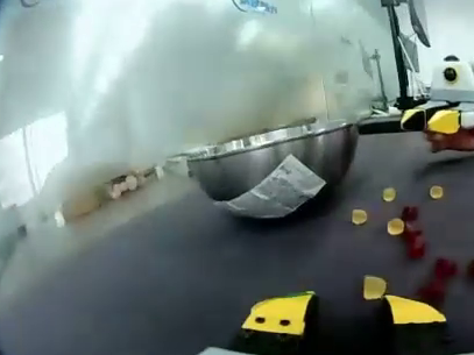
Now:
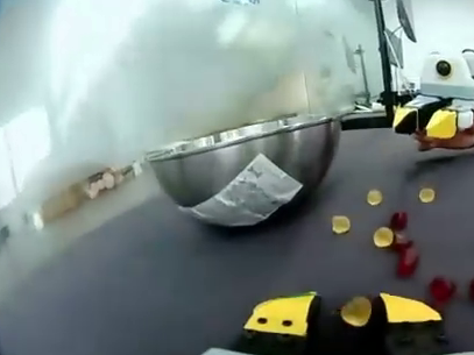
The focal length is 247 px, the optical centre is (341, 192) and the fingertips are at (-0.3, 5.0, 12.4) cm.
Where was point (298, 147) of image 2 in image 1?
[322, 149]
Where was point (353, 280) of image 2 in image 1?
[368, 263]
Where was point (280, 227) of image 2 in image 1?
[305, 220]
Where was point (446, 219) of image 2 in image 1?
[454, 213]
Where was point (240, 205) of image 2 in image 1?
[272, 198]
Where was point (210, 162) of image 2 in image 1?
[245, 161]
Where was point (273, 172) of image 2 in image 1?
[301, 170]
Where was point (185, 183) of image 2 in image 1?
[223, 179]
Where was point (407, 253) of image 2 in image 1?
[416, 239]
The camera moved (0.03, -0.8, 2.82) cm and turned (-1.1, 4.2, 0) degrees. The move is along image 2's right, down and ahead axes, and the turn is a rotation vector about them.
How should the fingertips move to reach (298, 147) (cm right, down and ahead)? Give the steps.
Same point in image 1: (322, 149)
Lens distortion: small
With the camera's turn undone = (322, 149) rotated by (1.1, -4.2, 0) degrees = (304, 144)
Disparity in x = 304 - 298 = 6 px, too small to triangulate
Depth ≈ 17.4 cm
Right of the camera = (x - centre x) × depth / focal length = (298 - 341) × 17.4 / 247 = -3.0 cm
Down from the camera = (y - centre y) × depth / focal length = (147 - 192) × 17.4 / 247 = -3.2 cm
Offset = (right, down, depth) - fingertips = (-3.0, -3.2, 17.4) - (-0.3, 5.0, 12.4) = (-2.7, -8.2, 5.0) cm
If I closed now, would that point be between the fingertips? no
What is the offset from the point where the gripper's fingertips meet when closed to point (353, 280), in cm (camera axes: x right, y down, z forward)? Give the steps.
Same point in image 1: (368, 263)
Lens distortion: too large to triangulate
Depth ≈ 15.1 cm
Right of the camera ≈ 0.8 cm
Down from the camera ≈ 5.7 cm
Offset = (right, down, depth) - fingertips = (0.8, 5.7, 15.1) - (-0.3, 5.0, 12.4) = (1.1, 0.7, 2.7) cm
If I closed now, would that point be between the fingertips? no
